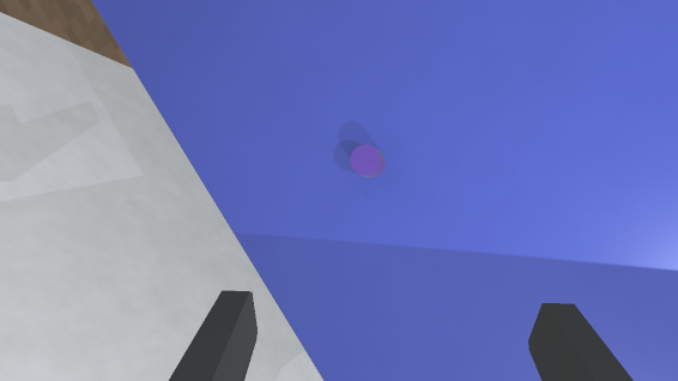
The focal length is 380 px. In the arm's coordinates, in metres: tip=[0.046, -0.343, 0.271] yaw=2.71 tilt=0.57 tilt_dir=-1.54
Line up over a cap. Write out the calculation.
Cap: pixel (368, 161)
Spot straight below the gripper: (447, 242)
Error right in the picture ~ -0.069 m
Error up in the picture ~ 0.068 m
Picture right, in the arm's axes = (cos(yaw), sin(yaw)) = (cos(2.71), sin(2.71)) = (-0.908, 0.418)
Picture up, in the arm's axes = (-sin(yaw), cos(yaw)) = (-0.418, -0.908)
Move = error right * picture right + error up * picture up = -0.069 * (-0.908, 0.418) + 0.068 * (-0.418, -0.908) = (0.034, -0.091) m
New position = tip + move = (0.046, -0.343) + (0.034, -0.091) = (0.080, -0.434) m
Distance to move = sqrt(0.034**2 + (-0.091)**2) = 0.097 m
Lined up already (within 0.02 m)? 0.097 >= 0.02, so no
